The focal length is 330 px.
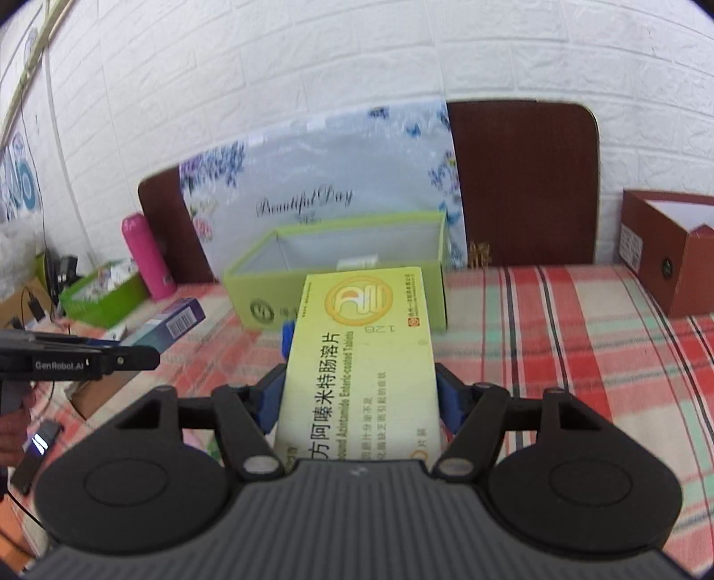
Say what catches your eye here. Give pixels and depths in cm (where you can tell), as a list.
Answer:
- flat yellow medicine box [359, 353]: 13.3 cm
- brown box [670, 259]
- green box [275, 293]: 40.2 cm

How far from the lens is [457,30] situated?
0.34 m

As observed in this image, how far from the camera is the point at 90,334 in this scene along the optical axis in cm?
55.6

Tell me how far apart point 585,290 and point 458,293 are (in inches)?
6.96

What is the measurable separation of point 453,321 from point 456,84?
0.32m

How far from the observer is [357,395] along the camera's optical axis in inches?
4.71

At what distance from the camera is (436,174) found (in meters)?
0.43

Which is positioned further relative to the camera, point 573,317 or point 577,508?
point 573,317

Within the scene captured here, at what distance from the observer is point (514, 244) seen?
45.0cm

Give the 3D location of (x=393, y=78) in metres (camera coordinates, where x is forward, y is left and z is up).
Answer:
(0.402, -0.052, 0.297)

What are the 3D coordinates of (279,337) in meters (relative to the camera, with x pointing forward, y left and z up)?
(0.428, 0.103, -0.065)

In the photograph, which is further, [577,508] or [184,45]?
[184,45]

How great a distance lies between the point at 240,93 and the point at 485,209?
1.429ft

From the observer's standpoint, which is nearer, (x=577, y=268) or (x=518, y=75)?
(x=518, y=75)

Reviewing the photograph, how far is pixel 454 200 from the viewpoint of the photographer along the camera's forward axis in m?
0.45

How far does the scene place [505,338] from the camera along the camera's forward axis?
0.34 meters

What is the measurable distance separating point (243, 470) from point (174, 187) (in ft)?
2.17

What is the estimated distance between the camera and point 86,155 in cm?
61.7
